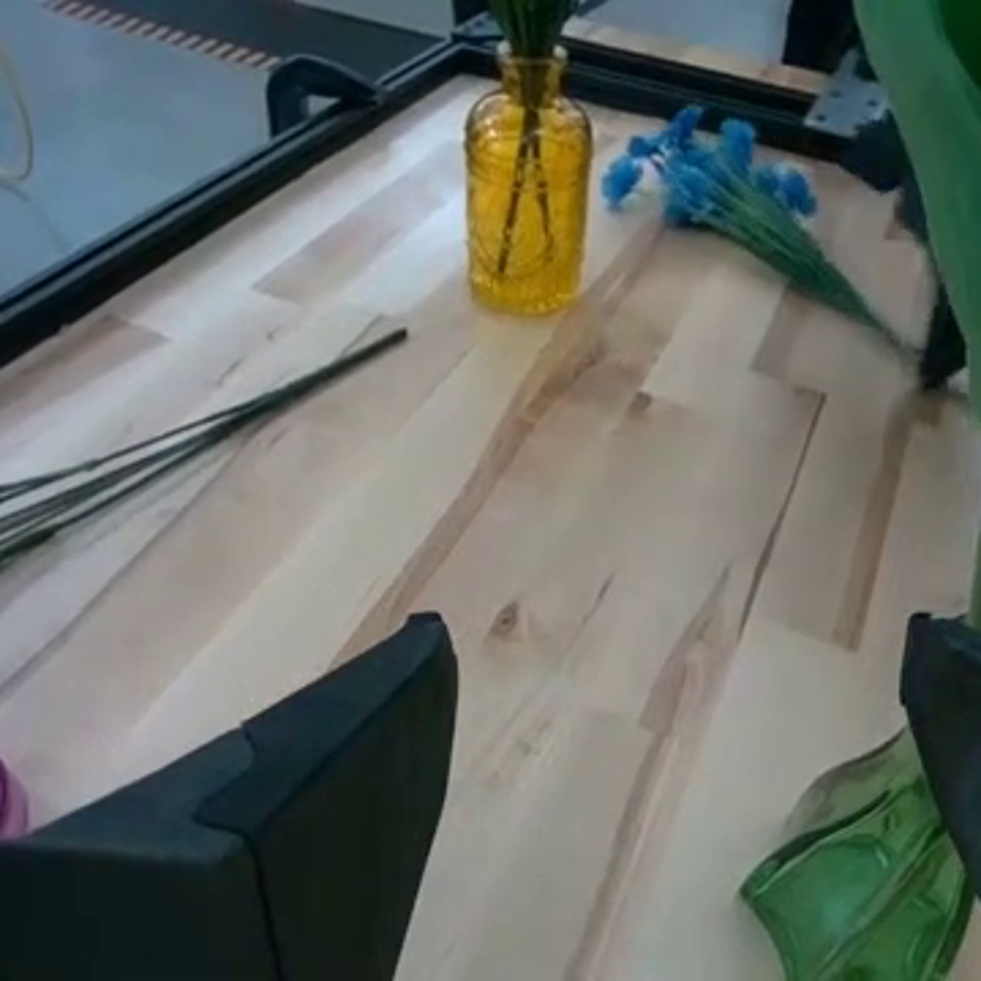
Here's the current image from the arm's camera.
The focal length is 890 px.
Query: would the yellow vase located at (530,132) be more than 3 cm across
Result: Yes
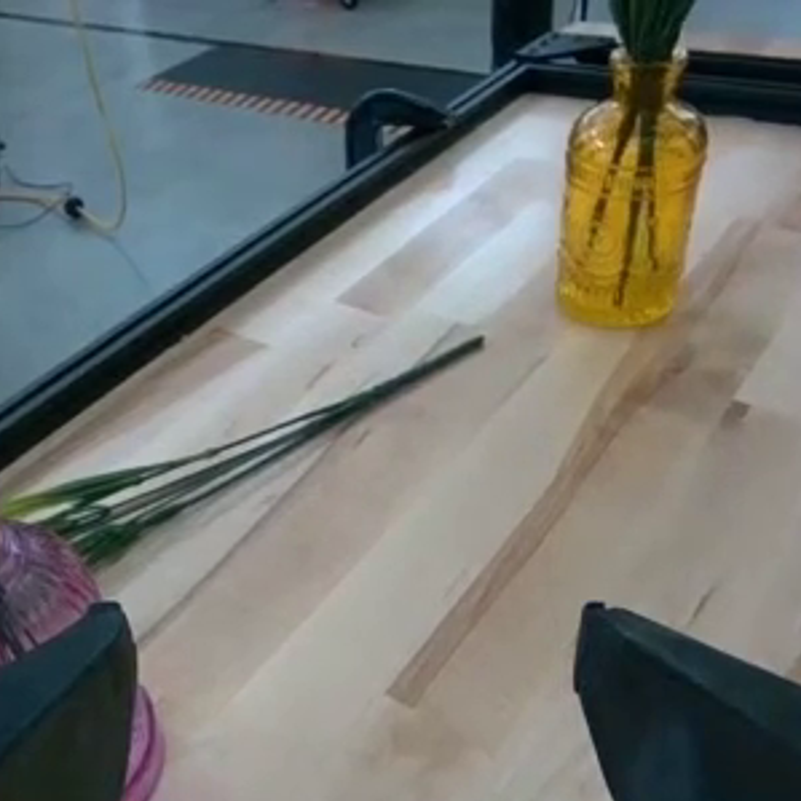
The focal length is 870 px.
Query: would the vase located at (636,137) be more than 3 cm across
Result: Yes
